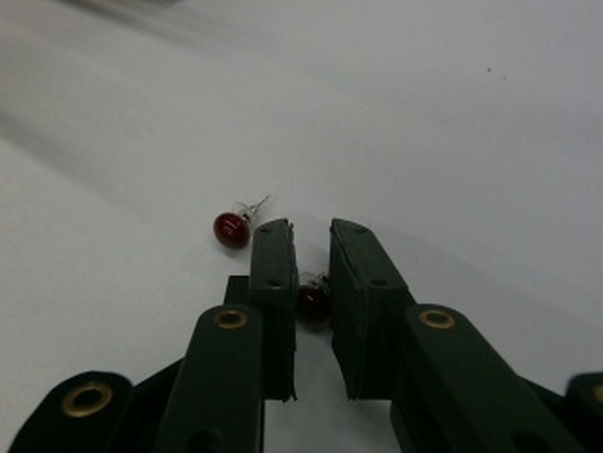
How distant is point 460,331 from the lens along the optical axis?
0.216ft

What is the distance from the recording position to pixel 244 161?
0.443 feet

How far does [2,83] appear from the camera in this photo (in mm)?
160

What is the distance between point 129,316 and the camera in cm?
11.3

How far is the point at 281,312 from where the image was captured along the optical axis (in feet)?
0.23

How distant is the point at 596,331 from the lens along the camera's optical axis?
0.11m

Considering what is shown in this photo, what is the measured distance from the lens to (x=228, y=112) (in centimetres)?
14.6

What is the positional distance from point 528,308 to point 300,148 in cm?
8.0

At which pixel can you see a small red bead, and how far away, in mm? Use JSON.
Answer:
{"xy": [311, 302], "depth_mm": 91}

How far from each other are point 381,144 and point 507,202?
0.04 m

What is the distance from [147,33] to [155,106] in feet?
0.14

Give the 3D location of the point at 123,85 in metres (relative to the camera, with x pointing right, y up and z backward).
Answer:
(-0.069, 0.055, -0.155)

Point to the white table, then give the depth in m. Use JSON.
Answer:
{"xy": [487, 121], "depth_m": 0.138}

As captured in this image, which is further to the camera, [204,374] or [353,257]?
[353,257]

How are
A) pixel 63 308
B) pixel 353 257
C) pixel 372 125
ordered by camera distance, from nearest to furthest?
pixel 353 257, pixel 63 308, pixel 372 125

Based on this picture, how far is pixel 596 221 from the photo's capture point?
0.392 feet

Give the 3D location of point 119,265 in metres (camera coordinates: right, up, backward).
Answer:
(-0.055, -0.012, -0.120)

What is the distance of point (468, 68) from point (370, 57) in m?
0.04

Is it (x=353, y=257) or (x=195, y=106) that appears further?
(x=195, y=106)
